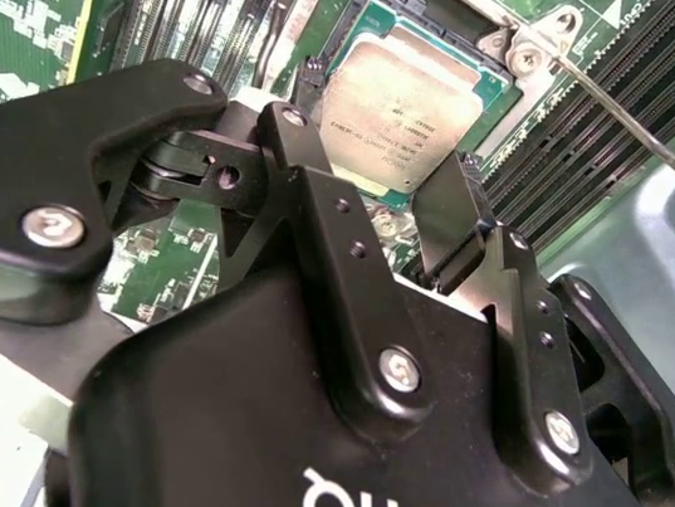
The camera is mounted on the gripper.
Would you say the spot at pixel 346,39 is behind the spot at pixel 348,224, depth-wise, from the camera's view? yes
For this image, determine the depth of the spot at pixel 69,218. In cm, please. Round it. Answer in a sentence. The camera sees the spot at pixel 69,218 at a depth of 6 centimeters.
What's the length of the vector from the spot at pixel 346,39 to the spot at pixel 416,127, in cm? Round it. Answer in a sentence. Taking depth into account, the spot at pixel 346,39 and the spot at pixel 416,127 are 3 centimeters apart.
What distance is the spot at pixel 269,325 from the camera at, in cm? Round it. Answer in a sentence. Looking through the camera, the spot at pixel 269,325 is about 7 centimeters away.
Estimate the distance that separates the spot at pixel 348,224 and the spot at pixel 429,72. In cm, please. Round it. Answer in a sentence. The distance from the spot at pixel 348,224 to the spot at pixel 429,72 is 7 centimeters.
Which lies at the greater depth: the spot at pixel 429,72 or the spot at pixel 69,318? Answer in a sentence. Between the spot at pixel 429,72 and the spot at pixel 69,318, the greater distance from the camera belongs to the spot at pixel 429,72.
What's the depth of the spot at pixel 416,127 in this frame, in cm? Round it. Answer in a sentence. By my estimate, the spot at pixel 416,127 is 15 centimeters from the camera.
